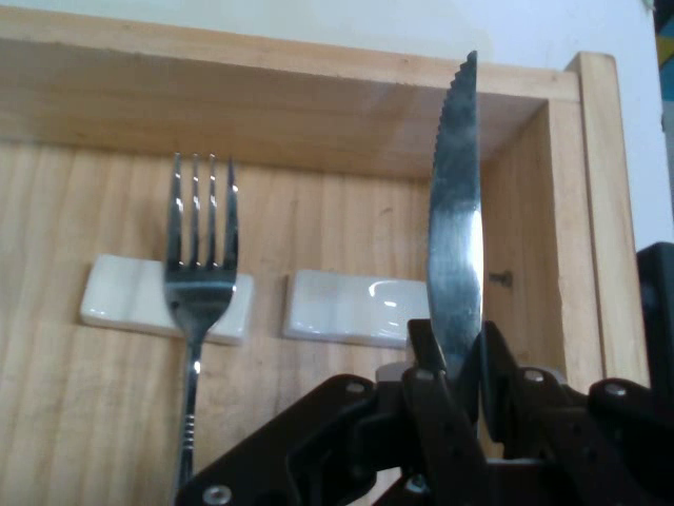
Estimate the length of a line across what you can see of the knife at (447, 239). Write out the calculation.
Physical size: about 1.4 cm
Edges: (429, 239), (481, 239)
Size in the image = 481 - 429 = 52 px
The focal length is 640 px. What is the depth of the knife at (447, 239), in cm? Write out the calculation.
Depth = focal length * physical size / size in the image = 640 * 1.4 / 52 = 17.2 cm
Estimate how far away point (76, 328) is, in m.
0.300
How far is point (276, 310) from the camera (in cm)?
31.5
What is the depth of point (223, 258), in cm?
29.6
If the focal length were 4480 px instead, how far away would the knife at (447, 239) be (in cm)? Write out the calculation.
Depth = focal length * physical size / size in the image = 4480 * 1.4 / 52 = 120.6 cm
